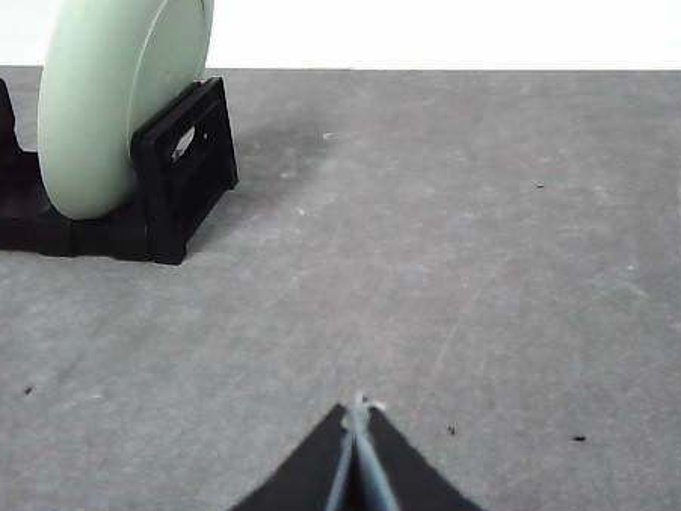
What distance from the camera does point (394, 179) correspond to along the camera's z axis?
50.2 cm

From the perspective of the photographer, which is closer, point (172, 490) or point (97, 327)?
point (172, 490)

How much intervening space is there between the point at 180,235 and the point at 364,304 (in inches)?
4.92

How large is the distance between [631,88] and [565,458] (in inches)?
18.94

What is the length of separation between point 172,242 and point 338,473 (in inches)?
12.71

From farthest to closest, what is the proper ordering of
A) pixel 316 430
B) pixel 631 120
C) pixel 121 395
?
pixel 631 120, pixel 121 395, pixel 316 430

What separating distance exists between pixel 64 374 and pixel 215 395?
3.02 inches

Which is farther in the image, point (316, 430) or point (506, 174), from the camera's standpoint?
point (506, 174)

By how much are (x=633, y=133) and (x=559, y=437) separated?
0.356 meters

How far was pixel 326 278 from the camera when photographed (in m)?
0.389

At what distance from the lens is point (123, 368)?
0.328 m

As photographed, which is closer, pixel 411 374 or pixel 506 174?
pixel 411 374

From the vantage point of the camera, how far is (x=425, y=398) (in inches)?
11.81

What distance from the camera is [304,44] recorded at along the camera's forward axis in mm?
740

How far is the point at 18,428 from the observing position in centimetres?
29.7

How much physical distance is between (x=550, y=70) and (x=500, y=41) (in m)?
0.059

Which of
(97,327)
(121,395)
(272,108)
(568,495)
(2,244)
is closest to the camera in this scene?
(568,495)

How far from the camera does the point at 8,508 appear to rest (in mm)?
260

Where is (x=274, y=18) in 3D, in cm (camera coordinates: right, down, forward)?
(-6.9, -24.8, 73.3)

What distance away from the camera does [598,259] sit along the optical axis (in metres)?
0.391

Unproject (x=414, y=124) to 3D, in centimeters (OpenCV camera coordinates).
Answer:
(6.4, -11.3, 59.1)

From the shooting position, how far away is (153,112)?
1.321ft

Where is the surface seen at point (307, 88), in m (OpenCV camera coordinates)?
(-0.033, -0.166, 0.690)
